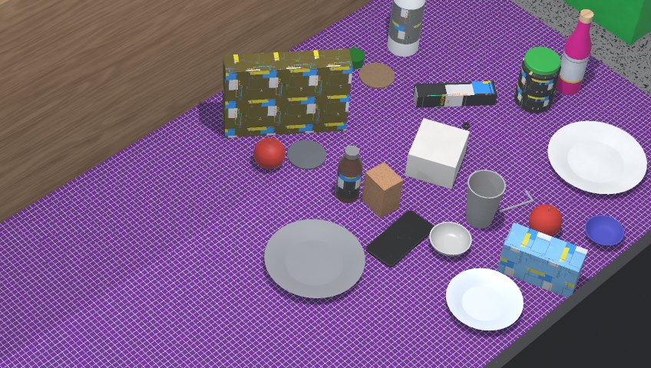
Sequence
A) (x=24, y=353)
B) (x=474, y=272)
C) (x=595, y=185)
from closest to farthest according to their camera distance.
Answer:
1. (x=24, y=353)
2. (x=474, y=272)
3. (x=595, y=185)

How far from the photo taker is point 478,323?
288.2cm

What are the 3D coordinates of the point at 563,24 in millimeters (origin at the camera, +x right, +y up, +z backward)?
(814, 546, -4835)

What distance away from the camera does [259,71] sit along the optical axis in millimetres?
3056

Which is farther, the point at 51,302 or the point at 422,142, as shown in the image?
the point at 422,142

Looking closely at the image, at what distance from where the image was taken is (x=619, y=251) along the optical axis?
304.8 centimetres

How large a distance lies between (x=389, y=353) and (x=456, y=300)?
0.193 metres

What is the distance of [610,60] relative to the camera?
472.9cm

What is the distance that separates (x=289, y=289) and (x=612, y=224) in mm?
733

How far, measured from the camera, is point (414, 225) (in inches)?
120.06

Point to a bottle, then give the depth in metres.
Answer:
[576,56], 3.267 metres

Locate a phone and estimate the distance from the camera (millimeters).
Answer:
[399, 238], 3023 millimeters

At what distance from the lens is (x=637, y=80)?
4.670 metres

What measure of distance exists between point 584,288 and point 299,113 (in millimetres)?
947

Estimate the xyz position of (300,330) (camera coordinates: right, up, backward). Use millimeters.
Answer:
(-50, -296, -2857)

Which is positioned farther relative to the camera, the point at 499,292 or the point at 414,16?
the point at 414,16

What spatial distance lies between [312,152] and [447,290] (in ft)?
1.572

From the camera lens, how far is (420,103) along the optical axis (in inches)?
129.54

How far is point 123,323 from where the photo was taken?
284.2 centimetres
